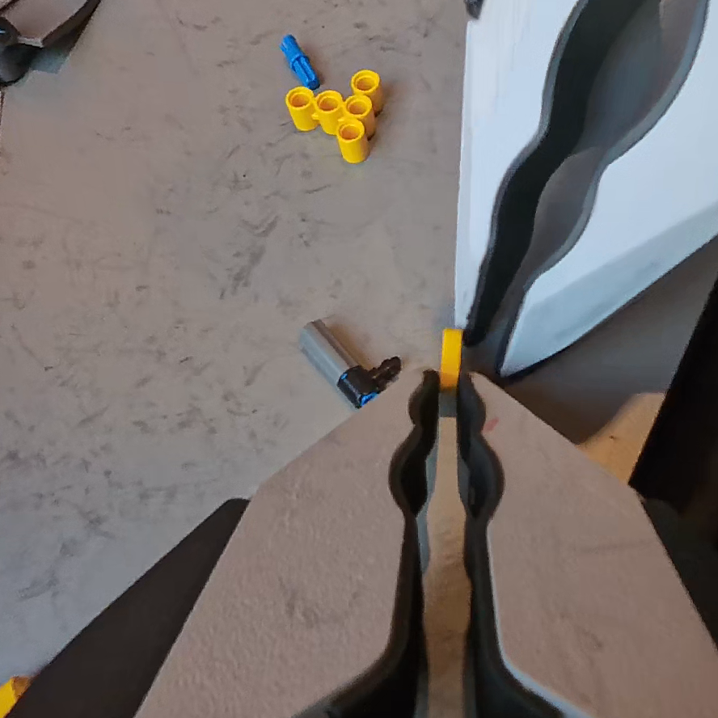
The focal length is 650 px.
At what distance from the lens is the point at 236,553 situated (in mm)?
87

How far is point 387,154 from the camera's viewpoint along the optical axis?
0.607ft

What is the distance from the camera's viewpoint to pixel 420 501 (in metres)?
0.111

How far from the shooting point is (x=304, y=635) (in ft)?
0.240

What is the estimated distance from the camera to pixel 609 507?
0.088 m

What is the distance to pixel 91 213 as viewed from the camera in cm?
19.5

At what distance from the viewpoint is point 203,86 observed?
207mm

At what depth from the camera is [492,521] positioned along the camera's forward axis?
0.089 meters
